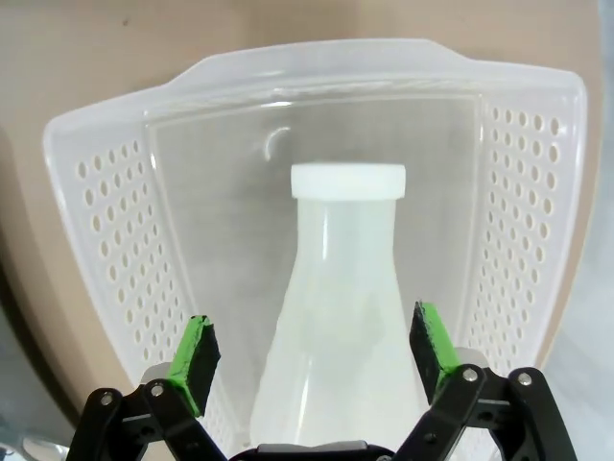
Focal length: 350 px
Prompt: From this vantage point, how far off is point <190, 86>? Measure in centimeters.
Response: Estimated at 9.9 cm.

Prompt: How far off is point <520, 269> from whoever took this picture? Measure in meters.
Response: That's 0.156 m.

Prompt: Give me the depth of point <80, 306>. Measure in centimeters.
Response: The camera is 22.0 cm from point <80, 306>.

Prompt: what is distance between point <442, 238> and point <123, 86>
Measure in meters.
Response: Approximately 0.207 m.

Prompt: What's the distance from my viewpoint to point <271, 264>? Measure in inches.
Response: I'd estimate 8.2 in.

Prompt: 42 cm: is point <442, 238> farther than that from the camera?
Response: No

